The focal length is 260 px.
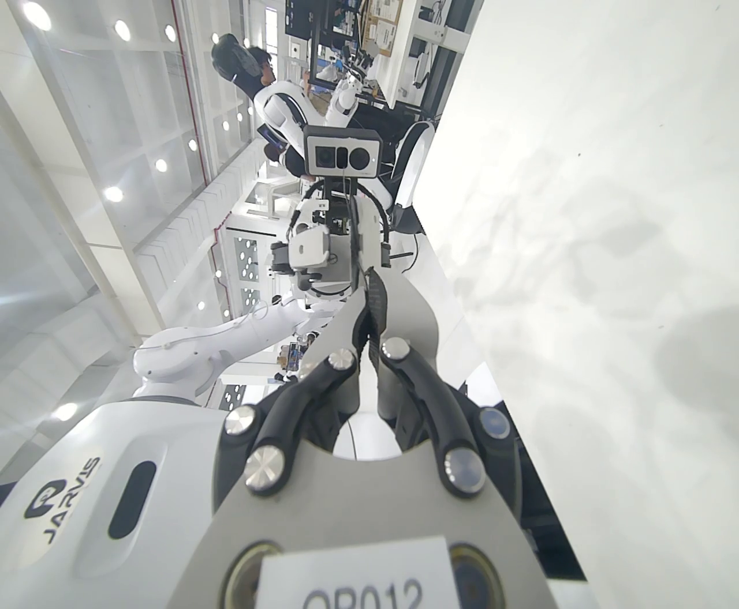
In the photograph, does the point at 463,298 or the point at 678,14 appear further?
the point at 463,298

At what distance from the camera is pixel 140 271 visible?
3420 mm

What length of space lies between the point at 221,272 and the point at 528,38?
5.680 meters

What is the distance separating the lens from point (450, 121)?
42.5 centimetres

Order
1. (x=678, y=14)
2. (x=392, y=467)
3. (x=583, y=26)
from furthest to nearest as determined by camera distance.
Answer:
(x=583, y=26) → (x=678, y=14) → (x=392, y=467)

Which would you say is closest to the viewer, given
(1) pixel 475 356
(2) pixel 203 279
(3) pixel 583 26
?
(3) pixel 583 26

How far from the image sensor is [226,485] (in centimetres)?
6.0

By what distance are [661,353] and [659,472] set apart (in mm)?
64

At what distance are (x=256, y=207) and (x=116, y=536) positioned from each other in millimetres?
5296

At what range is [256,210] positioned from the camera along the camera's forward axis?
476.7 cm

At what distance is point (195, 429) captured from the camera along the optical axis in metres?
0.351

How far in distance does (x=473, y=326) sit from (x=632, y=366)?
0.173 m

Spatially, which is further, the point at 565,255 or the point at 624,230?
the point at 565,255

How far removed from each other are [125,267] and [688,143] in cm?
472.6

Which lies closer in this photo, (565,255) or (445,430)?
(445,430)

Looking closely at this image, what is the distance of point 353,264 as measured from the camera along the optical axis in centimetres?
20.3

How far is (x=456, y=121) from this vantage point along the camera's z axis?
1.321 feet

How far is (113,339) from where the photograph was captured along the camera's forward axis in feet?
12.288

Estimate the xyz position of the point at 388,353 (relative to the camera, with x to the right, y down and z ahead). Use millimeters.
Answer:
(1, 22, 83)

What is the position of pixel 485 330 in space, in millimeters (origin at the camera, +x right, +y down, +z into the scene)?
(116, 52, 298)

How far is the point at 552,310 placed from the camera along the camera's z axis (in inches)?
8.46

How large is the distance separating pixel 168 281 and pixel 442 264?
16.442 feet

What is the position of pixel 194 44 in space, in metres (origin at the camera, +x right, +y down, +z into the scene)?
(-2.765, -3.500, 3.703)
